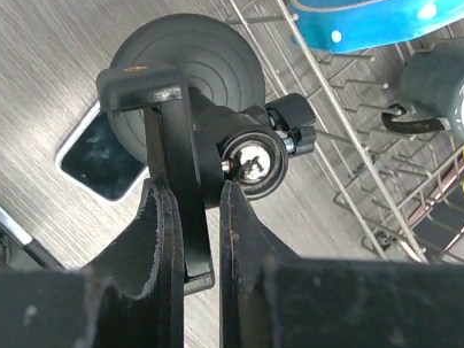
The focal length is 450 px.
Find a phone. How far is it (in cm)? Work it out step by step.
Position in the image: (93, 159)
Edges: (73, 131), (133, 187)
Apparent size = √((133 − 73)² + (187 − 131)²) = 82 px
Physical size ≈ 7.7 cm
Distance from the camera = focal length × physical size ÷ apparent size = 450 × 7.7 ÷ 82 = 42.3 cm
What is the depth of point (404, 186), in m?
0.555
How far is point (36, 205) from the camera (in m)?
0.410
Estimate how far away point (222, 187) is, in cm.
13.6
